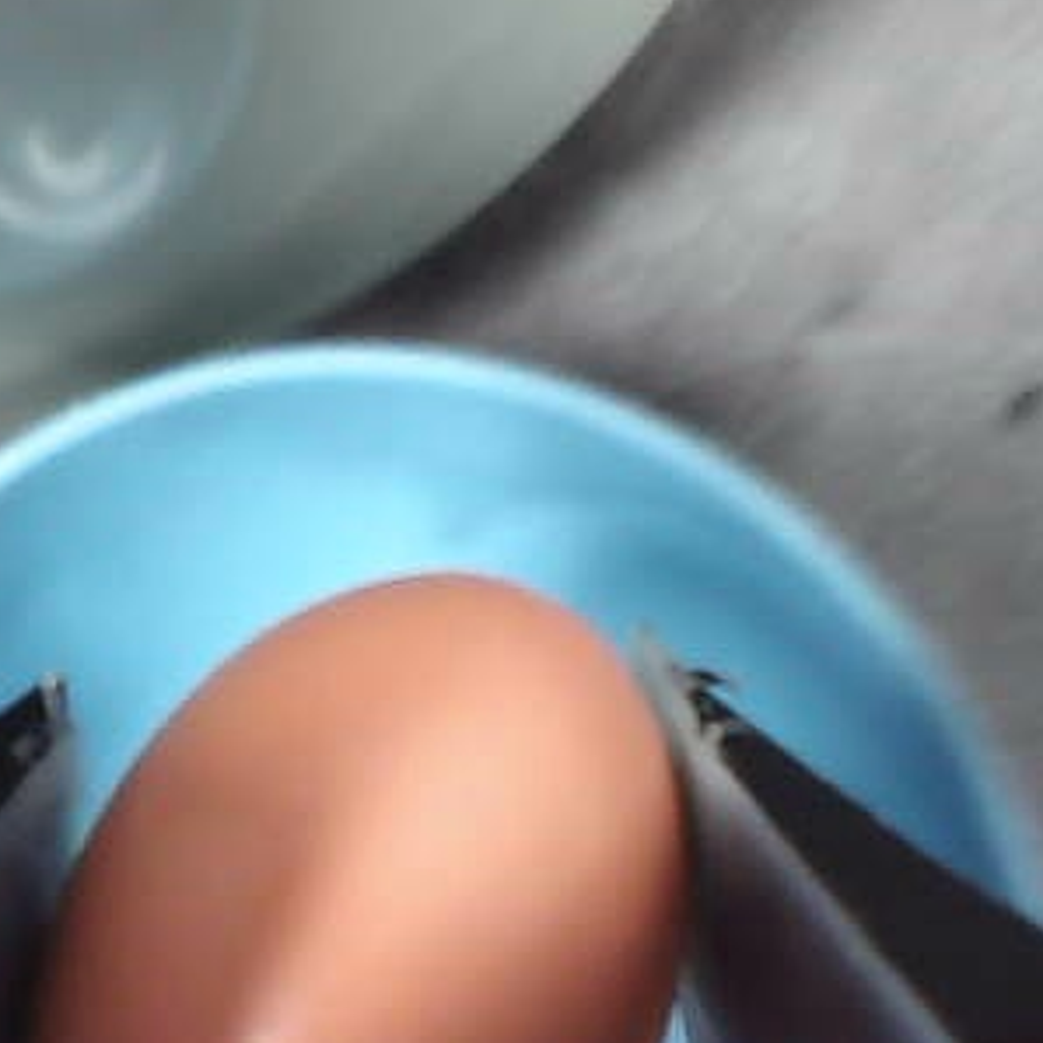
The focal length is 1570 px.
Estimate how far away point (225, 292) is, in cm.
15.9
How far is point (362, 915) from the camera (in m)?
0.091
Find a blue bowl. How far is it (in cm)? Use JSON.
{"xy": [113, 551], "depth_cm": 16.9}
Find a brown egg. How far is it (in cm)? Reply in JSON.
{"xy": [379, 890], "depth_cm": 9.2}
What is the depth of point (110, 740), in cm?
18.3
